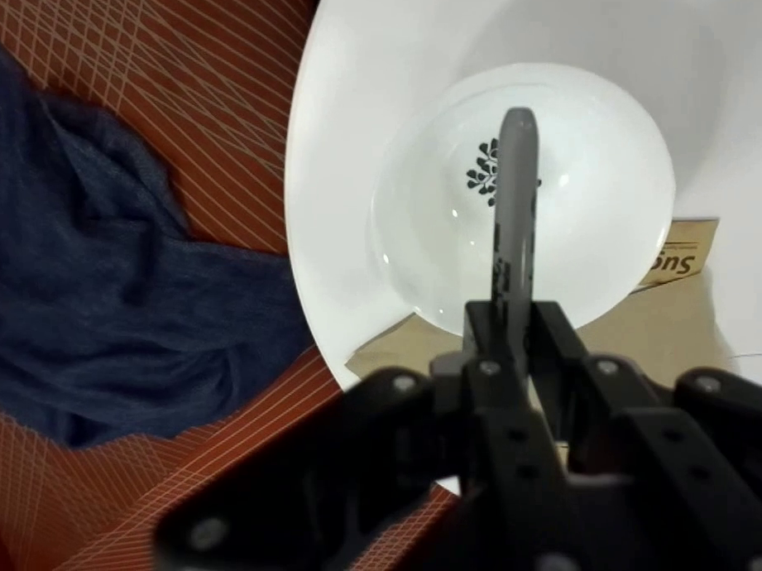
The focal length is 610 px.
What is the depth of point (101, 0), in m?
0.58
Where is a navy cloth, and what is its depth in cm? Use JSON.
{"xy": [118, 328], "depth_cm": 69.3}
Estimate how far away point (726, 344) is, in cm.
41.7
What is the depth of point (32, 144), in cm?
60.4
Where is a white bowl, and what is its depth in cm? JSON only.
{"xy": [607, 184], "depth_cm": 32.3}
